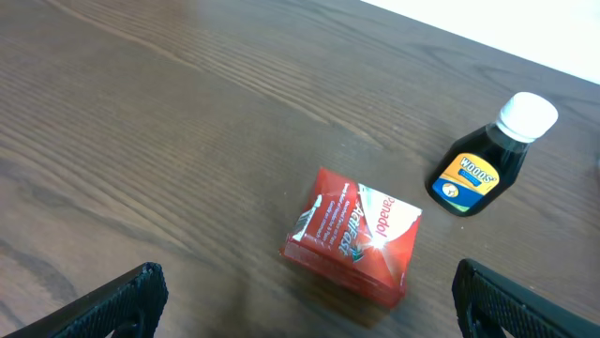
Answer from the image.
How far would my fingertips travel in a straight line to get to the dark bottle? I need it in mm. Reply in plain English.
It's 196 millimeters.
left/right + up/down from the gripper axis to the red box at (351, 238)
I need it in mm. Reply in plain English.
Go 33 millimeters right and 59 millimeters down.
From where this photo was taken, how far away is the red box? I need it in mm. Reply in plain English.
About 204 millimeters.
